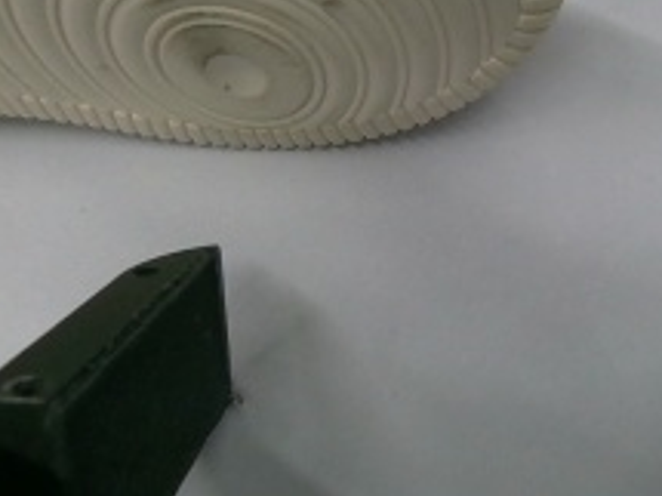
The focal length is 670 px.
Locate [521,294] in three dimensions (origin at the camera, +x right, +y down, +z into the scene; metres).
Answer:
(0.031, 0.008, 0.107)

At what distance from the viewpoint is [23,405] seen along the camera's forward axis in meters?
0.057

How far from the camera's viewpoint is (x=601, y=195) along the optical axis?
0.111 meters

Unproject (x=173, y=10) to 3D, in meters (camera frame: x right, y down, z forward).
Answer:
(-0.019, -0.029, 0.085)

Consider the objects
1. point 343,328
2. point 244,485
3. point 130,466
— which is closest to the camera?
point 130,466

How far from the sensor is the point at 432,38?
0.088 m

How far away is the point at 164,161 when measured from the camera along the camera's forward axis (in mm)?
111

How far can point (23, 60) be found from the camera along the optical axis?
0.098m

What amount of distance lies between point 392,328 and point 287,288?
18 millimetres

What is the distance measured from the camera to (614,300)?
0.104 m

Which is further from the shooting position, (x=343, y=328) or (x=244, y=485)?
(x=343, y=328)

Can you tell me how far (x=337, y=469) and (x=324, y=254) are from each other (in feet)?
0.116

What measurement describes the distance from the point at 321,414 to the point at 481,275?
0.111 feet

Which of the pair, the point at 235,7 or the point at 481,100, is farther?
the point at 481,100

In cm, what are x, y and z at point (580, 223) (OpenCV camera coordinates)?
(4.3, -0.4, 11.0)

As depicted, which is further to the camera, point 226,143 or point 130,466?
point 226,143

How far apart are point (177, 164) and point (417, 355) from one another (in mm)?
48

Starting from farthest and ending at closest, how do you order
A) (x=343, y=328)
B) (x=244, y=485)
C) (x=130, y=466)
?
(x=343, y=328) > (x=244, y=485) > (x=130, y=466)

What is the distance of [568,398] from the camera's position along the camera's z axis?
97mm

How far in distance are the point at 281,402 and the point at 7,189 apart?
5.3cm

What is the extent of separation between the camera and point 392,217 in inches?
4.61

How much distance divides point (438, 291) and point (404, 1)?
0.152ft

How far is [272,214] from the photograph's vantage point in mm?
107
